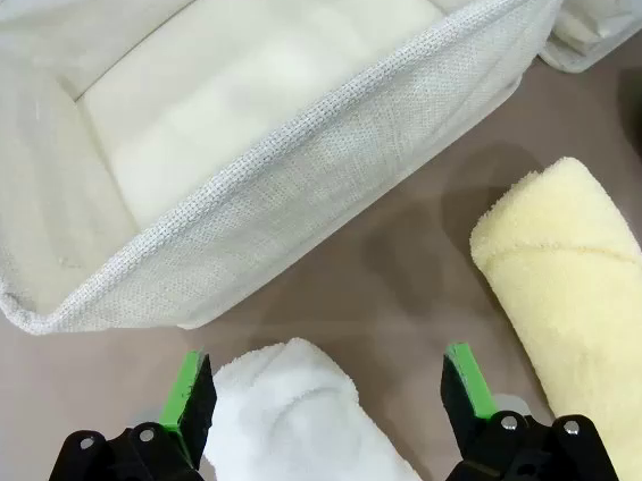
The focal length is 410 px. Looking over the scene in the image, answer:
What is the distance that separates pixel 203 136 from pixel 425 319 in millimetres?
185

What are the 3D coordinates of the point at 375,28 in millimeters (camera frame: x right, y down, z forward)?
(38, -147, 258)

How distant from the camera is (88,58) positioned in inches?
10.21

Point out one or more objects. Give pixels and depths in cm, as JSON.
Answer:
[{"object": "yellow towel", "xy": [578, 295], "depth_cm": 15.9}]

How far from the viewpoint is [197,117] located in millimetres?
267

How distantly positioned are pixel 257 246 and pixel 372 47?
0.552 ft

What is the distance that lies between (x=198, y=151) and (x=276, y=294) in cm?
10.9

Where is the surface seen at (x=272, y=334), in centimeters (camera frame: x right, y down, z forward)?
(-3.0, 5.7, 24.4)

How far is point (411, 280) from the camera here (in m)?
0.237

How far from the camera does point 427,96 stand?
14.2 cm

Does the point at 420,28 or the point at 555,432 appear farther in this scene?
the point at 420,28

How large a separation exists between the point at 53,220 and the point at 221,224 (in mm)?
119

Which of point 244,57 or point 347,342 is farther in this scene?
point 244,57

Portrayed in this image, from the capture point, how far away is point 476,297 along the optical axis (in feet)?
0.755

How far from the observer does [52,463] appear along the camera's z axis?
10.03 inches

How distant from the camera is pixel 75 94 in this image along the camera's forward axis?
0.920 ft

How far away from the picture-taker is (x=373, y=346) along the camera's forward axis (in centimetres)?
23.5

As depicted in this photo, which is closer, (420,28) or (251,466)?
(251,466)
